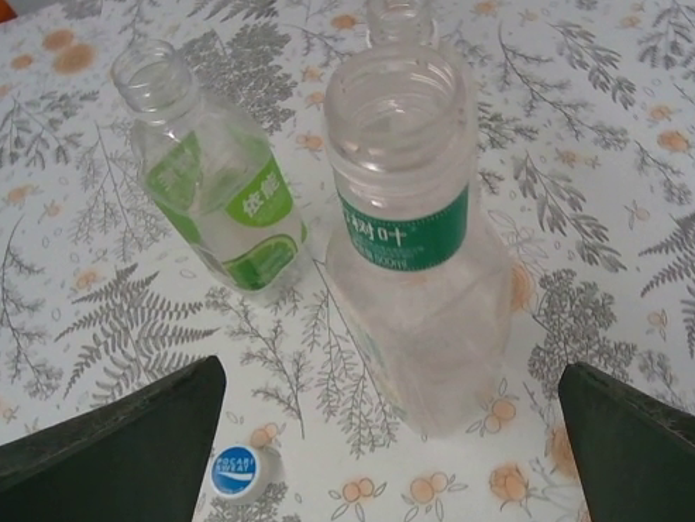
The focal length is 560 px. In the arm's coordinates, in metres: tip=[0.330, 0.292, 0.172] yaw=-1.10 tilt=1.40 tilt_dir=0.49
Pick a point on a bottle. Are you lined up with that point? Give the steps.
Bottle: pixel (209, 171)
Going straight down, the gripper lands at: (427, 494)
Gap right in the picture ≈ -0.089 m
Gap up in the picture ≈ 0.122 m
Picture right, in the arm's axes = (cos(yaw), sin(yaw)) = (cos(-1.10), sin(-1.10)) = (0.454, -0.891)
Picture up, in the arm's axes = (-sin(yaw), cos(yaw)) = (0.891, 0.454)
Move = gap right × picture right + gap up × picture up = -0.089 × (0.454, -0.891) + 0.122 × (0.891, 0.454) = (0.068, 0.135) m
Target = tip + move = (0.330, 0.292) + (0.068, 0.135) = (0.398, 0.427) m
Length of the move = √(0.068² + 0.135²) = 0.151 m
Lined up (within 0.02 m)? 0.151 ≥ 0.02, so no
